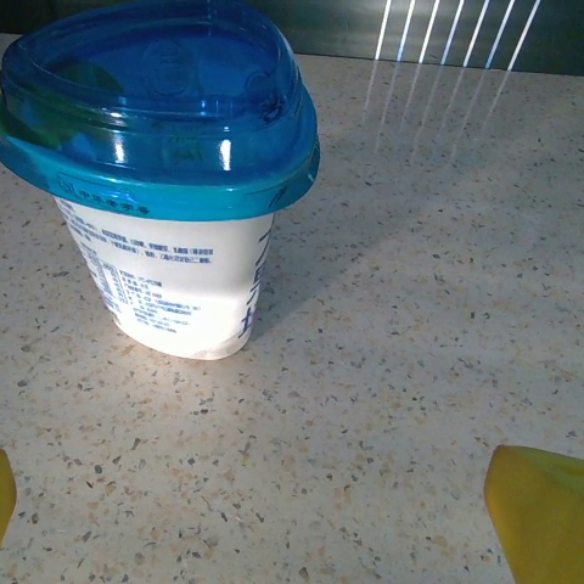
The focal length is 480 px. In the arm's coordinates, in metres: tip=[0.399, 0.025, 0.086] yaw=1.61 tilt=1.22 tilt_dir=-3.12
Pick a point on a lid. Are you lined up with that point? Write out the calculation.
Lid: pixel (168, 108)
Spot straight below the gripper: (239, 573)
Error right in the image ≈ -0.020 m
Error up in the image ≈ 0.075 m
Image right, in the arm's axes = (cos(yaw), sin(yaw)) = (cos(1.61), sin(1.61)) = (-0.039, 0.999)
Image up, in the arm's axes = (-sin(yaw), cos(yaw)) = (-0.999, -0.039)
Move = error right * image right + error up * image up = -0.020 * (-0.039, 0.999) + 0.075 * (-0.999, -0.039) = (-0.074, -0.023) m
New position = tip + move = (0.399, 0.025) + (-0.074, -0.023) = (0.325, 0.002) m
Length of the move = sqrt((-0.074)^2 + (-0.023)^2) = 0.077 m
Lined up (within 0.02 m)? 0.077 >= 0.02, so no
